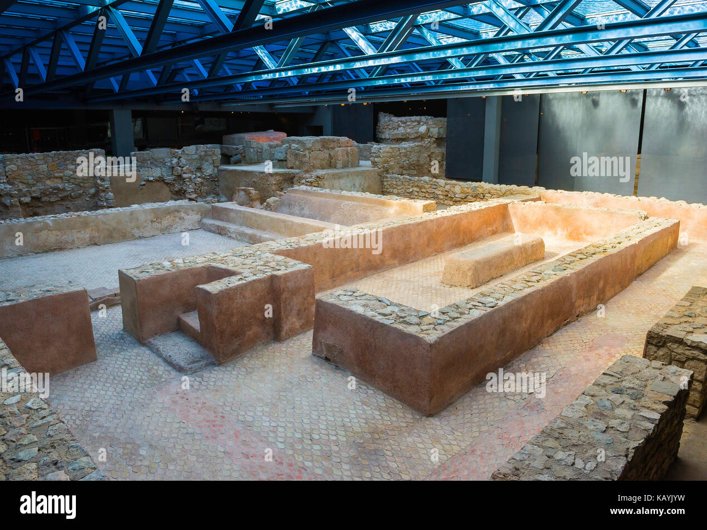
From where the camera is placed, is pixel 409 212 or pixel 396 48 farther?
pixel 409 212

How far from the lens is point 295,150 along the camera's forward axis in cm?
1521

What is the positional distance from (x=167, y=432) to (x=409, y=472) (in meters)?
2.10

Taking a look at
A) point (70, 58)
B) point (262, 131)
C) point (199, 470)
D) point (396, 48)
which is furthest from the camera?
point (262, 131)

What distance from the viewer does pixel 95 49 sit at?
848 centimetres

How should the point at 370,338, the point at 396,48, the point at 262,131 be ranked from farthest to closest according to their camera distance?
the point at 262,131 → the point at 396,48 → the point at 370,338

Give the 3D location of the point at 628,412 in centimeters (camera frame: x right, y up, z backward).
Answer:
(178, -96, -326)

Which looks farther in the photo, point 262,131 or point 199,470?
point 262,131

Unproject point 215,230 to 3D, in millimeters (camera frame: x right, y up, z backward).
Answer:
(-3206, 809, -11595)

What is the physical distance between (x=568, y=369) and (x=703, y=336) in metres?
1.17

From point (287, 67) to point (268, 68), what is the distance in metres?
0.76

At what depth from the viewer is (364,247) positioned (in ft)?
26.3

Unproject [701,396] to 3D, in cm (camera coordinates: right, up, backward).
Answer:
(293, -111, -422)

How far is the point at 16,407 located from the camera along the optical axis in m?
3.17

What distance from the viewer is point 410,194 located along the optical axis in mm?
15473

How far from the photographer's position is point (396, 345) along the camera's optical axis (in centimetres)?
477

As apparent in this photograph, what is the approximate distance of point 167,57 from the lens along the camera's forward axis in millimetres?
7197

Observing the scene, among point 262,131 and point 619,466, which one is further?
point 262,131

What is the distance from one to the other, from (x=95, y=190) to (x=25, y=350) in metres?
9.61

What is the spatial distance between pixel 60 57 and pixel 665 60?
45.4ft

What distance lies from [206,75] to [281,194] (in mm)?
4097

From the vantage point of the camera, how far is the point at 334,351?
550cm

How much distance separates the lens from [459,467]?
362 centimetres
